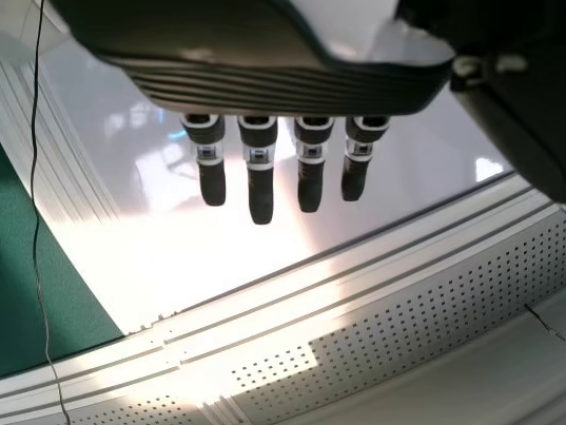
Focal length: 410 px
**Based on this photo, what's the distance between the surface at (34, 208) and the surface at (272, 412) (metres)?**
Approximately 0.542m

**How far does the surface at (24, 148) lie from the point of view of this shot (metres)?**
Approximately 0.461m

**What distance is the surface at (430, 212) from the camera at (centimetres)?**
Approximately 58.7cm

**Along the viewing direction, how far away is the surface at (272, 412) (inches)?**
Approximately 28.4in

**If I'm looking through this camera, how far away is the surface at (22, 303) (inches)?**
Approximately 22.3in

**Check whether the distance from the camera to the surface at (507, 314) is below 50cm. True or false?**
False

